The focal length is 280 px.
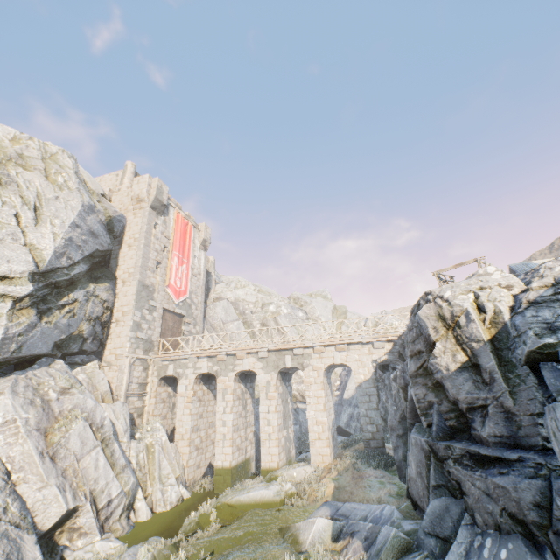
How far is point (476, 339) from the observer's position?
24.5ft

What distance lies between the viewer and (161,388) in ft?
67.6

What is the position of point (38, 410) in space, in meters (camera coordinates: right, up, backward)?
(-10.52, -5.69, -12.18)

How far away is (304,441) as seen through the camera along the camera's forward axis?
25250mm

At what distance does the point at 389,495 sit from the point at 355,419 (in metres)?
17.0

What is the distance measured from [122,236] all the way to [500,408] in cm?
2502

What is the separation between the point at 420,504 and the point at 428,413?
9.39 feet

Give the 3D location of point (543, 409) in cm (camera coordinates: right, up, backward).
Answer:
(556, -274, -590)

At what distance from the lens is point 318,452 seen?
1580 centimetres

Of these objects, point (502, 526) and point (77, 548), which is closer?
point (502, 526)

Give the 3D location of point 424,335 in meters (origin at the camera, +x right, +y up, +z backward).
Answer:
(4.86, -1.87, -9.40)

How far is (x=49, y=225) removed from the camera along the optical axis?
1484cm

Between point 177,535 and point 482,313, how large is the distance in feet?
49.7

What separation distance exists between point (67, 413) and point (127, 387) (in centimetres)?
497

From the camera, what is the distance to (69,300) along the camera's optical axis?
15.7m

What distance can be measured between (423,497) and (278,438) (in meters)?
9.53

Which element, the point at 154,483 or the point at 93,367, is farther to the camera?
the point at 93,367

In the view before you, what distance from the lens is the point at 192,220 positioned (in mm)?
28969

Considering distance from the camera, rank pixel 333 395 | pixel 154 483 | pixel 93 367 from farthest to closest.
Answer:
1. pixel 333 395
2. pixel 93 367
3. pixel 154 483

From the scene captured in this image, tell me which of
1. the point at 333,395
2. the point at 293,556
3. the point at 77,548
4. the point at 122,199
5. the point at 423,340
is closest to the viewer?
the point at 293,556

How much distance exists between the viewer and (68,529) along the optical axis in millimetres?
11016

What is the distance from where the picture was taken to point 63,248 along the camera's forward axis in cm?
1509

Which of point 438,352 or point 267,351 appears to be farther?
point 267,351
